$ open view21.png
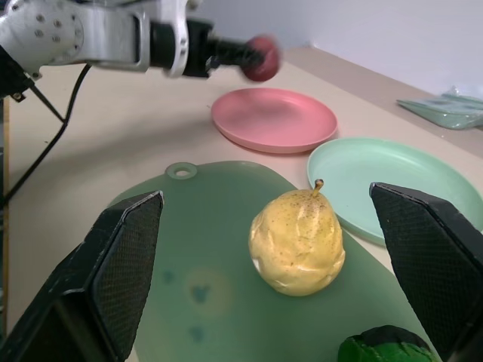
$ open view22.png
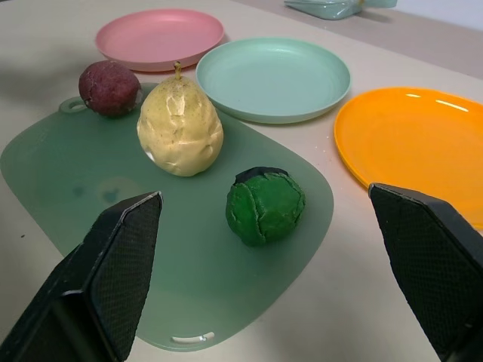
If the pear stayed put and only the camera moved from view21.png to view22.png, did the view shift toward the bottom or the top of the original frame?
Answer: the bottom
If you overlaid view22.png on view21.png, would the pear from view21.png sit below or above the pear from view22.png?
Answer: below
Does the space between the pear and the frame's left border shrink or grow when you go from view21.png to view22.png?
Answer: shrink
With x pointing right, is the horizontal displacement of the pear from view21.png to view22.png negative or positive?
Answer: negative
